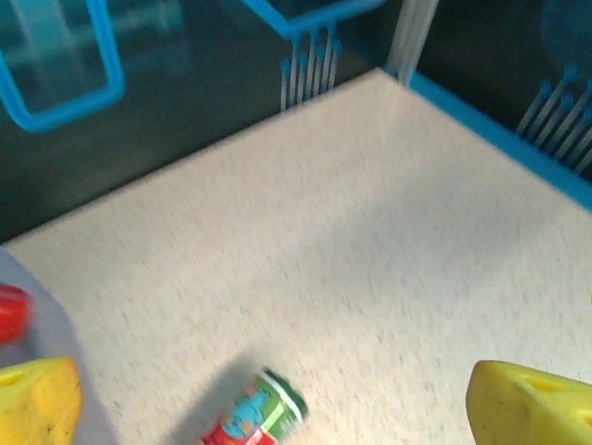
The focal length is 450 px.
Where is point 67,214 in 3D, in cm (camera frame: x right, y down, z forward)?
(-31.4, -1.1, 60.0)

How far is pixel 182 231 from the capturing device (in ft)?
1.968

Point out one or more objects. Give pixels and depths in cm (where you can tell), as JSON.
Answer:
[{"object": "red-labelled bottle", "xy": [240, 442], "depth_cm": 39.2}, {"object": "bag", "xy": [48, 302]}]

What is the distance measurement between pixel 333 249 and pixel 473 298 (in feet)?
0.600

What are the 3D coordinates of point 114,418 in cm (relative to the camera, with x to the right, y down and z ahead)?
(-18.6, 20.1, 45.1)

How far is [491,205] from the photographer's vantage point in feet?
2.230

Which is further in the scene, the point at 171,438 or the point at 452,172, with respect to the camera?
the point at 452,172

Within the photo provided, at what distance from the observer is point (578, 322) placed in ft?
1.877

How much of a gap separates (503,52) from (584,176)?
9.19 inches

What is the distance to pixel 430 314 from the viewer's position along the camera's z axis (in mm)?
559

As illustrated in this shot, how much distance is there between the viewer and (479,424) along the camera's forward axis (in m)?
0.092

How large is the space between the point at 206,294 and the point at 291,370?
137 millimetres

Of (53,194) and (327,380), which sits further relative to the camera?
(53,194)

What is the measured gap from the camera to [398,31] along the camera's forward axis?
0.834m

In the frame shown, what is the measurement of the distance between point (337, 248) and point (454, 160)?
267 millimetres

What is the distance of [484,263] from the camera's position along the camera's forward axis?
0.615 meters

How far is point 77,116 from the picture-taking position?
20.47 inches
